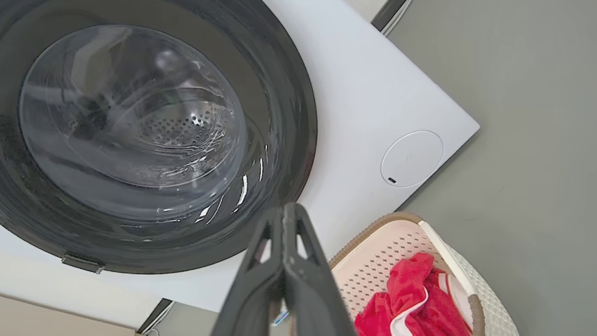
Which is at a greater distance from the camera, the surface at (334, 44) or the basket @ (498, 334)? surface at (334, 44)
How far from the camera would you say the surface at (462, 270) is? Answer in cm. 38.1
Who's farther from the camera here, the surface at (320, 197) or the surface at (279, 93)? surface at (320, 197)
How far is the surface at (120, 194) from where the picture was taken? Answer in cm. 52.5
